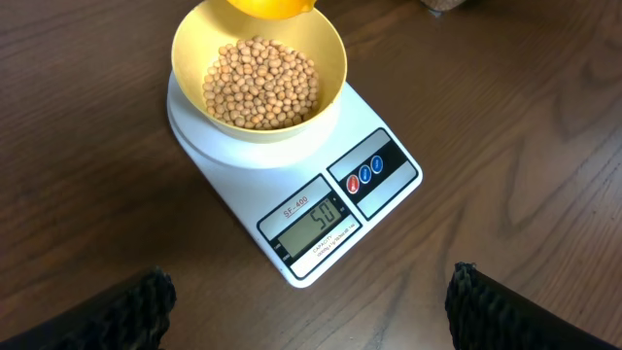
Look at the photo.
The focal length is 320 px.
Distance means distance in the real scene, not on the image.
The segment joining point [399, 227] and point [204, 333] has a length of 17.9 cm.
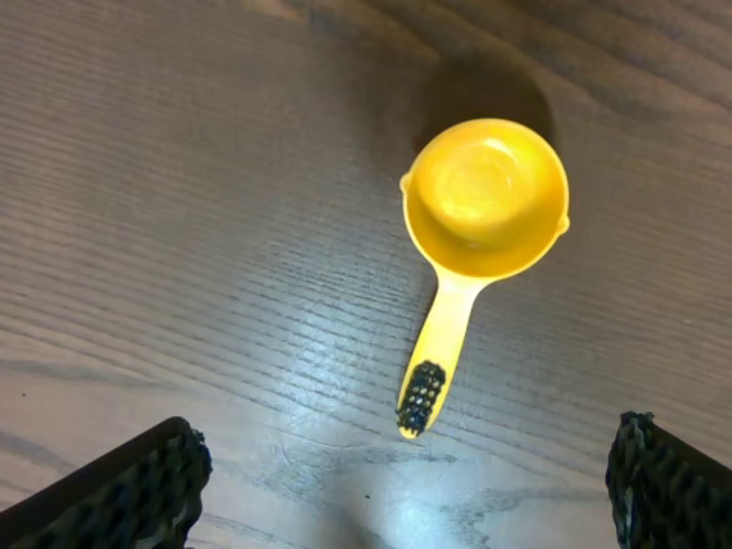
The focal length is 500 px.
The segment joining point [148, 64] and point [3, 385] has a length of 17.7 cm.
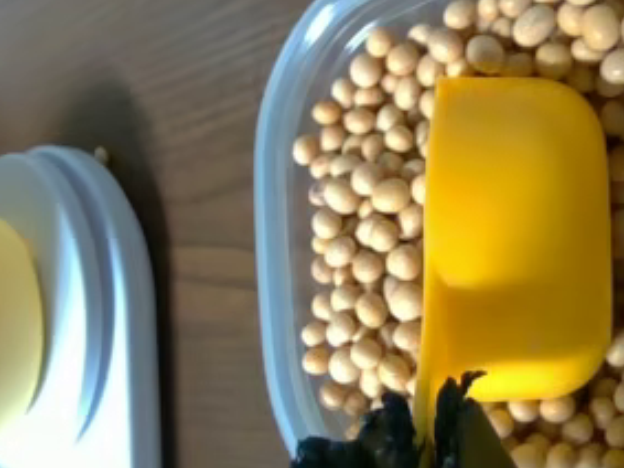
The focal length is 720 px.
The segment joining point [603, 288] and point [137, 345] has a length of 22.2 cm.
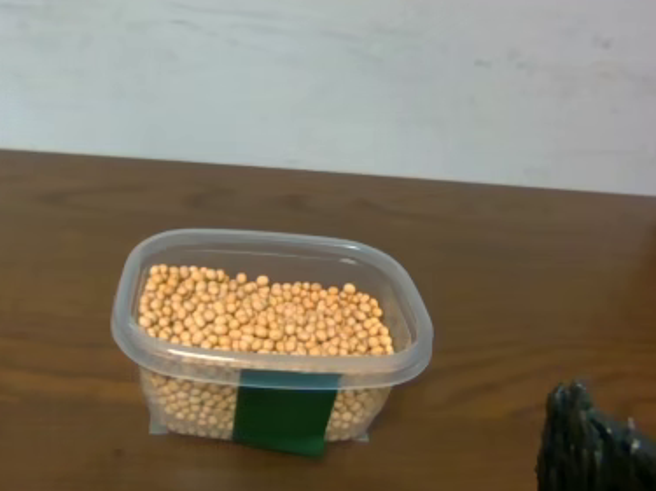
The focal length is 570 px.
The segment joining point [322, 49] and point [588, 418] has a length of 53.6 cm.
